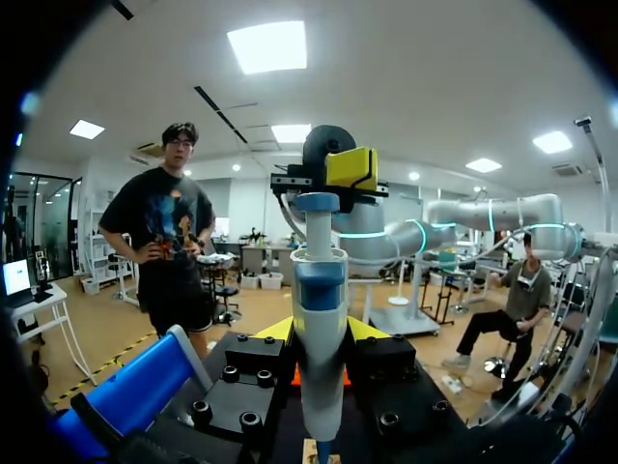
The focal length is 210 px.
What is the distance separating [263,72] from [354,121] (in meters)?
1.432

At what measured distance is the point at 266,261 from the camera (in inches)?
159.35

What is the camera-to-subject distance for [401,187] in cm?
542.1

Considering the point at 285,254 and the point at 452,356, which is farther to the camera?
the point at 285,254

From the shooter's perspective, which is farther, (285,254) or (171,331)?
(285,254)

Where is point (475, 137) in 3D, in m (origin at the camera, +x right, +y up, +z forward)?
(2.287, 1.522, 2.046)

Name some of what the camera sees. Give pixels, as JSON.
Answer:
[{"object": "pipette", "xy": [319, 289]}]

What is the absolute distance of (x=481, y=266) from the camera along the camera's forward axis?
101.64 inches

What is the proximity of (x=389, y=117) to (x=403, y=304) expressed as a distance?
279.4 cm

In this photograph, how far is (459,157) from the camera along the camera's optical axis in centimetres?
292.3

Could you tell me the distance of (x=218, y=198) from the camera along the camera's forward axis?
17.243 feet

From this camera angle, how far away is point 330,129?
0.228 m

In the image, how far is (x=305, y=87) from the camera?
1681 mm

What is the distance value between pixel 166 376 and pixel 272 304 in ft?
9.750

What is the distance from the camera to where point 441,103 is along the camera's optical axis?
1579 millimetres

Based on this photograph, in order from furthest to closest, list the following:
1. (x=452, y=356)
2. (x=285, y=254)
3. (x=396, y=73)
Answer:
(x=285, y=254), (x=452, y=356), (x=396, y=73)

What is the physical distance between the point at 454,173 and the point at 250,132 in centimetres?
419.4

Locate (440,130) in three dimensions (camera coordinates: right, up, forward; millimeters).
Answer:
(1699, 1560, 2174)
